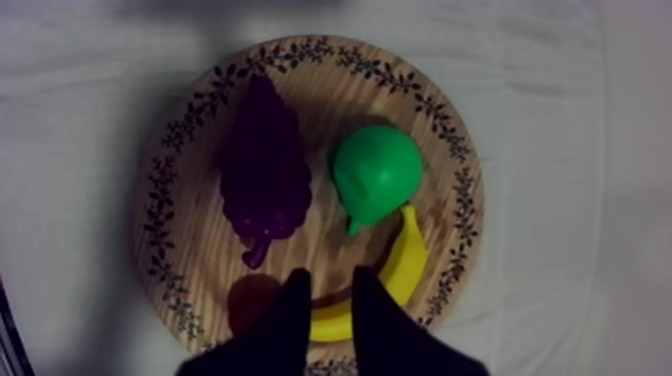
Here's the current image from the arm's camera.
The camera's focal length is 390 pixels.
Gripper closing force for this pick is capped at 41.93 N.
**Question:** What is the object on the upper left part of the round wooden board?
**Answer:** A bunch of purple grapes

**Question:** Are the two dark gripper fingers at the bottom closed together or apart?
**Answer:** They are apart, with a gap between them.

**Question:** distance from the pear at [375, 172] to the grapes at [266, 170]? [cm] Reply in plain English.
**Answer:** approx 7.2 cm

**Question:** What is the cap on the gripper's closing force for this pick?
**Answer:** 41.93 N

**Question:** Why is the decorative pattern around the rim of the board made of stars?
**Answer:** The rim pattern isn't stars; it is made of dark leafy sprigs.

